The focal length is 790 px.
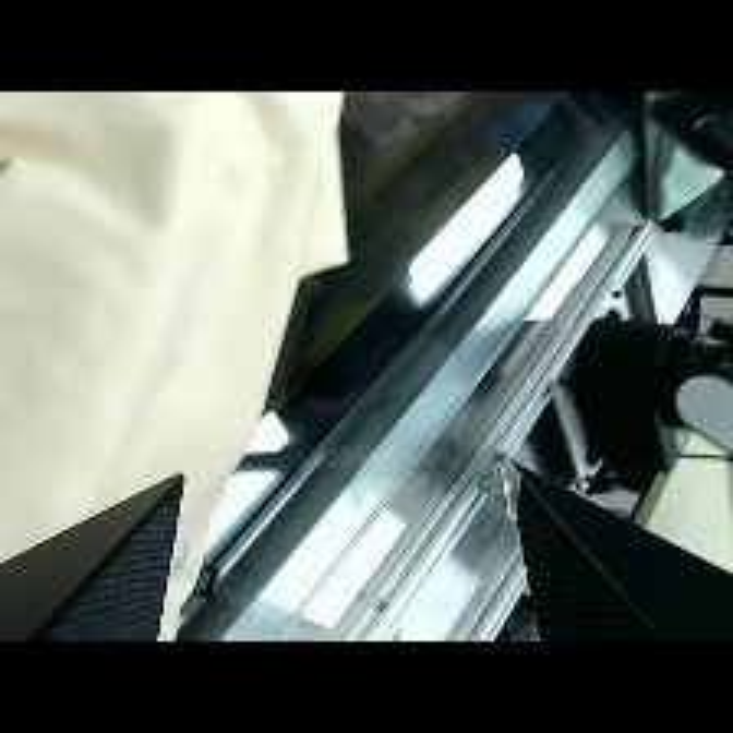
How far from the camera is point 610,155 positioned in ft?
2.444

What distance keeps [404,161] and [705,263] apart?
0.636 meters

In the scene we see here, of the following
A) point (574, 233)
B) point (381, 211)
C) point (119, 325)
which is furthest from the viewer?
point (574, 233)

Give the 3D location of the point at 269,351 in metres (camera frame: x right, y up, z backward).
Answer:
(-0.039, 0.015, -0.424)

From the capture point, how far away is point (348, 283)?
49.4 centimetres

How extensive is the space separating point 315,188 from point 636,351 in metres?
0.357

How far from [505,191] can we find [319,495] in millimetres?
280

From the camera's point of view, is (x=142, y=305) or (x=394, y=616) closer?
(x=142, y=305)

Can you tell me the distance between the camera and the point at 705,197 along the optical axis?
2.947 ft

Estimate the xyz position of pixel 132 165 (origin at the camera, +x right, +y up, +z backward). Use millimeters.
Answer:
(-92, 95, -347)

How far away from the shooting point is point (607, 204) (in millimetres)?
755

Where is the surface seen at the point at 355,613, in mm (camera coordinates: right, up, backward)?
(9, -157, -525)

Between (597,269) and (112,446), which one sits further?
(597,269)

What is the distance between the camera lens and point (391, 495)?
53.7 centimetres

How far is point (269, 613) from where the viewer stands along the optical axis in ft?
1.524

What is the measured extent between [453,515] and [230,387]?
0.813ft

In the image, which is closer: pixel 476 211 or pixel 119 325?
pixel 119 325

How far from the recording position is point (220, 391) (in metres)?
0.402

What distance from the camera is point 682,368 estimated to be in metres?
0.648

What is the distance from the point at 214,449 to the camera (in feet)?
1.336

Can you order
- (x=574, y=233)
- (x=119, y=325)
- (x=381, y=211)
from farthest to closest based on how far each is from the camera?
1. (x=574, y=233)
2. (x=381, y=211)
3. (x=119, y=325)

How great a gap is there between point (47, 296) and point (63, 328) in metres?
0.016

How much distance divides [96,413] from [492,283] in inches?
14.07
